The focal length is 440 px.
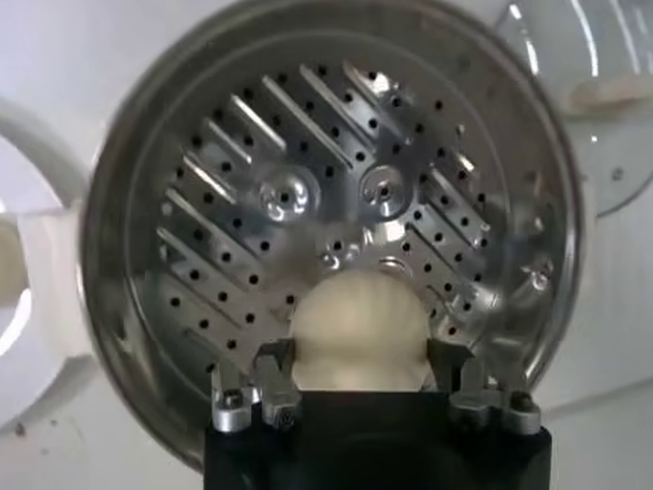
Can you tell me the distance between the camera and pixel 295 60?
0.284 meters

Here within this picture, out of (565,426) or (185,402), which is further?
(565,426)

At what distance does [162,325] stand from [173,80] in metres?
0.155

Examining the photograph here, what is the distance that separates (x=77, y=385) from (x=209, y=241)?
25.5 cm

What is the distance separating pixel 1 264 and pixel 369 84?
35.7 cm

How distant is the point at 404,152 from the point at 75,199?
30.1cm

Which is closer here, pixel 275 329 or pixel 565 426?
pixel 275 329

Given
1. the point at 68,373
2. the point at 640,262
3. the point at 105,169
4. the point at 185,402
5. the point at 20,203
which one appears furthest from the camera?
the point at 640,262

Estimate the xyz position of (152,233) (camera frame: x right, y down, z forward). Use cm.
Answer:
(-11.3, -0.7, 28.6)

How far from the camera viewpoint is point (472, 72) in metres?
0.285

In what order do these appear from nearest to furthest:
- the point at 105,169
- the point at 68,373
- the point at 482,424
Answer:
the point at 482,424
the point at 105,169
the point at 68,373

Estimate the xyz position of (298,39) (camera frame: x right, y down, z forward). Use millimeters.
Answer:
(-17, -128, 272)

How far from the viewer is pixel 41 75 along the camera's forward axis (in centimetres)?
38.3

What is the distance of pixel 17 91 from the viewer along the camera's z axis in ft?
1.251

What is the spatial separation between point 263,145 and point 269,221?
51mm

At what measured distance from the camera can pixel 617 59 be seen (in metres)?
0.497

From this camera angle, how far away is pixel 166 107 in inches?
10.42

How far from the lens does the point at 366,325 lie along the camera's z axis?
8.86 inches

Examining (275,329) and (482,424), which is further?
(275,329)

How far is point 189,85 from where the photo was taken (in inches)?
10.39

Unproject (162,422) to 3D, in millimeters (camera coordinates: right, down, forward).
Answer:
(-96, 104, 258)

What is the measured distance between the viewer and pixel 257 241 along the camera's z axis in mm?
304

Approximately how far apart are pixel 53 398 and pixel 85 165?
22.9 cm
